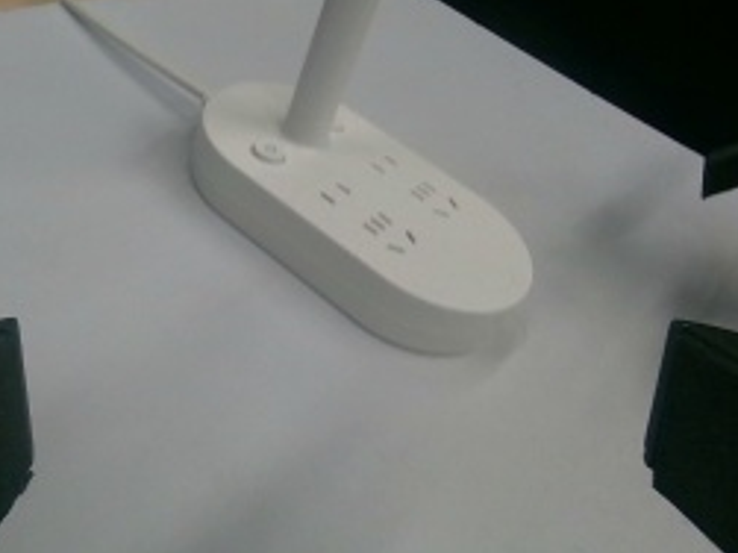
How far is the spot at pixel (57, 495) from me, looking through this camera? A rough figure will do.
about 18 centimeters

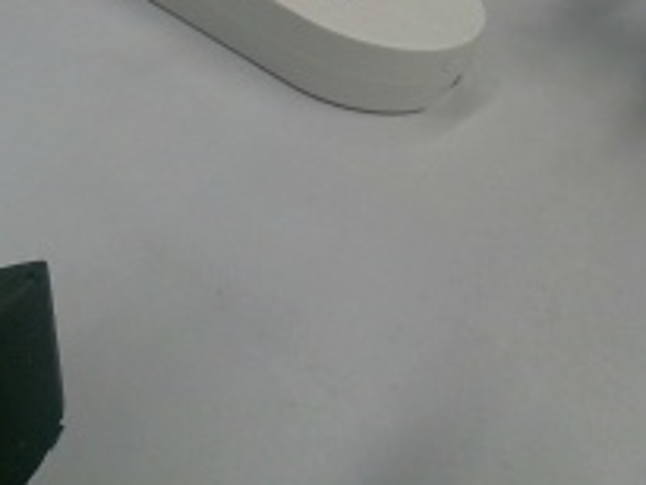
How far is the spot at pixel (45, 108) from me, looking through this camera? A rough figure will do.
about 23 centimeters

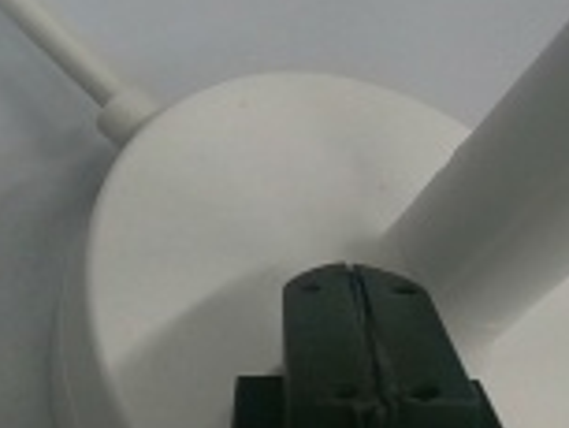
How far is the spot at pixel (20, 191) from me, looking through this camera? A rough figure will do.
about 15 centimeters

